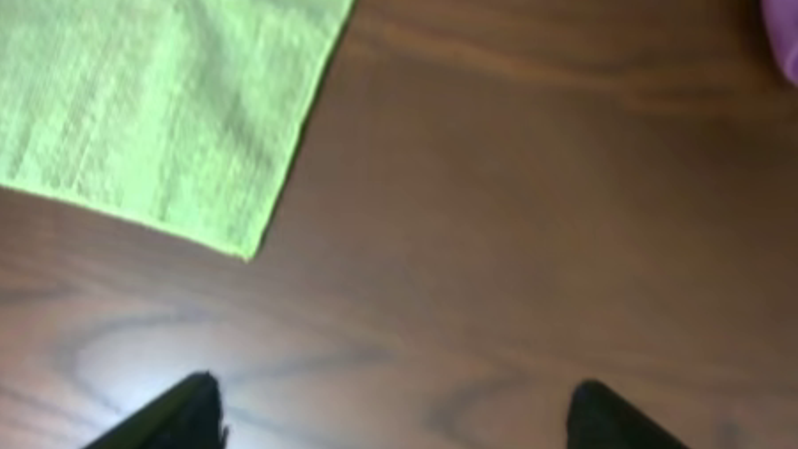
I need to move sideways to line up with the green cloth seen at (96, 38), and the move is 0.193 m left.
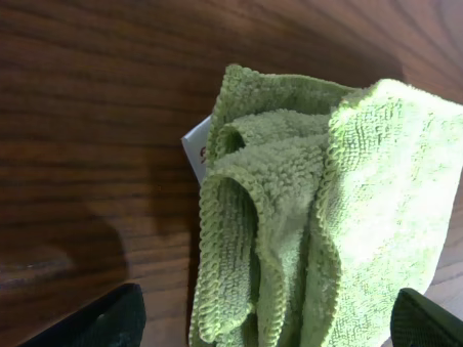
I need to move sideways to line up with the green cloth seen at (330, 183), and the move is 0.020 m right.
